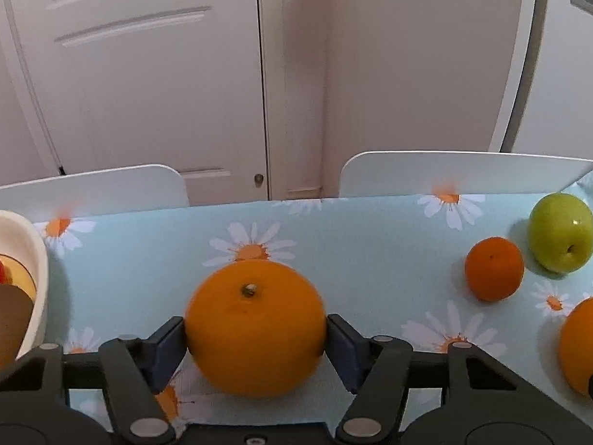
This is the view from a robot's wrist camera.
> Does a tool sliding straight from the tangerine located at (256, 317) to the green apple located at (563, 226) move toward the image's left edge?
no
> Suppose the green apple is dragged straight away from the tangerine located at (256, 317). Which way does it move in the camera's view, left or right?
right
